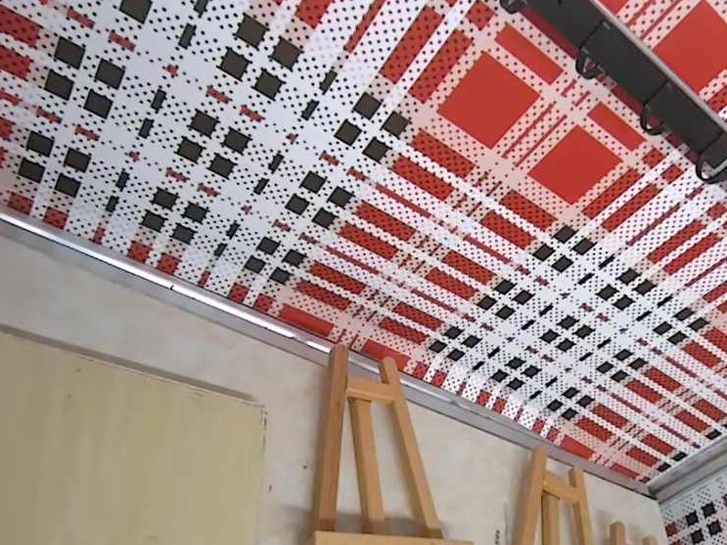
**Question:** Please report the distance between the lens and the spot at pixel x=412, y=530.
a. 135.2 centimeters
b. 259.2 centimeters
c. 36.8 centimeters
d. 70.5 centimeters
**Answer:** d

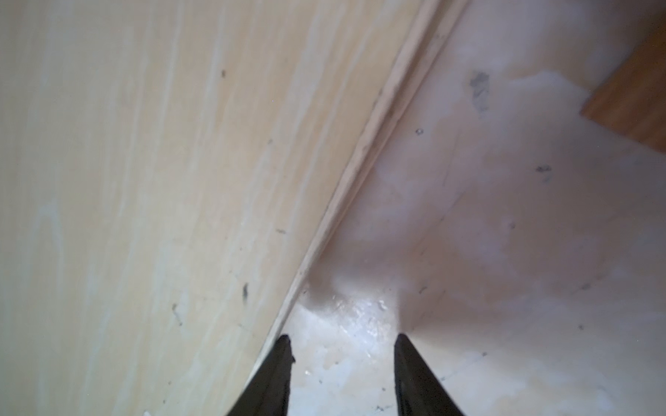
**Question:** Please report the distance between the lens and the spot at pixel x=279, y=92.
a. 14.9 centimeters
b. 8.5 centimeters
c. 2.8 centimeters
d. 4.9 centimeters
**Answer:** b

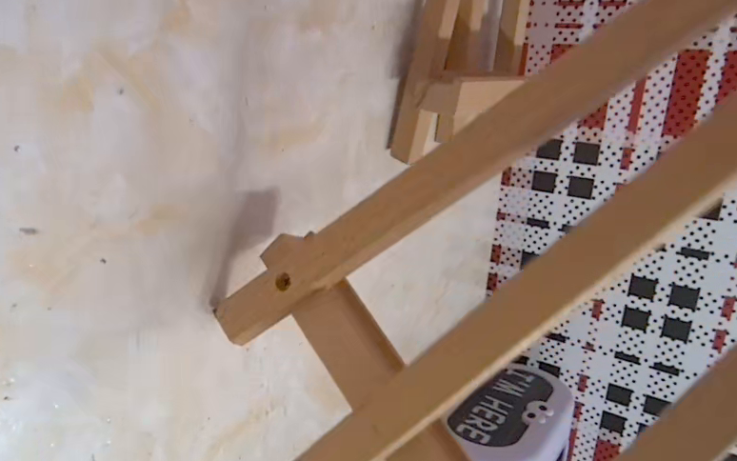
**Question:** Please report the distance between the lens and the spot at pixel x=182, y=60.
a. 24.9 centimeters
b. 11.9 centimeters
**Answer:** a

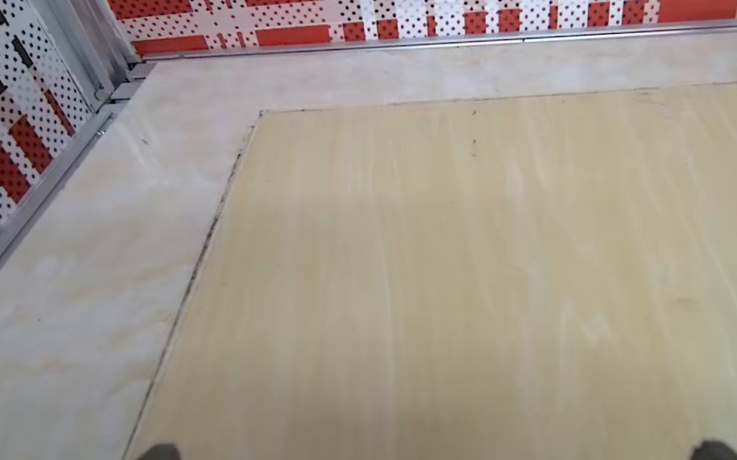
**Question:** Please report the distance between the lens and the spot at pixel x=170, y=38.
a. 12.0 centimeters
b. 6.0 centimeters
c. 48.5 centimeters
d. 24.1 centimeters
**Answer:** c

